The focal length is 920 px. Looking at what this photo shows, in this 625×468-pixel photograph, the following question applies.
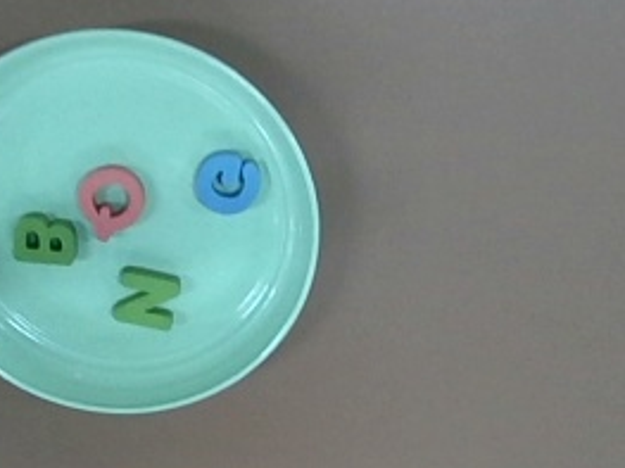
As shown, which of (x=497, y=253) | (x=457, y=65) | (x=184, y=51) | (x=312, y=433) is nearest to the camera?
(x=184, y=51)

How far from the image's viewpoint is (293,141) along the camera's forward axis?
17.01 inches

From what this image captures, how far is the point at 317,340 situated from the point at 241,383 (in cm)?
4.9

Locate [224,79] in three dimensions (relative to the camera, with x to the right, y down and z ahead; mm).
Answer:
(-41, -72, 431)

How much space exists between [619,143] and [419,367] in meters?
0.157

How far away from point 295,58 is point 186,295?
0.135 meters

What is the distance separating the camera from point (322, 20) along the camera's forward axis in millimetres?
441

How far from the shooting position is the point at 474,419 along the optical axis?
52.4 cm

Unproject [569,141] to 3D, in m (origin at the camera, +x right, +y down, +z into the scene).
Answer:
(0.129, -0.046, 0.470)

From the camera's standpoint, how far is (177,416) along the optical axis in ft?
1.677

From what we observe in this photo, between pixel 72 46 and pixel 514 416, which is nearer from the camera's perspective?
pixel 72 46

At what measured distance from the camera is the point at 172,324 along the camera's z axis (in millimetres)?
484

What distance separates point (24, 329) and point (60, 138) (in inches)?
4.08

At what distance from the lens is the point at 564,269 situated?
49.5 cm

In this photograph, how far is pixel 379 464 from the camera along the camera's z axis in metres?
0.530

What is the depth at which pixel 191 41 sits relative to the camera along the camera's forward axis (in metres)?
0.441

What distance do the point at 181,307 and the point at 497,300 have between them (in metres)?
0.169

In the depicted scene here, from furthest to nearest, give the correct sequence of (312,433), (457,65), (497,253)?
(312,433) → (497,253) → (457,65)

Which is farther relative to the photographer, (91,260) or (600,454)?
(600,454)

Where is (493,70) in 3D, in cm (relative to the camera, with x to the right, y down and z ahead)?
(8.7, -8.0, 45.5)

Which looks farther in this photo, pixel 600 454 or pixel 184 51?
pixel 600 454

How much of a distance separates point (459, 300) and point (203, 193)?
150 millimetres

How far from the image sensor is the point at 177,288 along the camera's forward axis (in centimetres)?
47.3
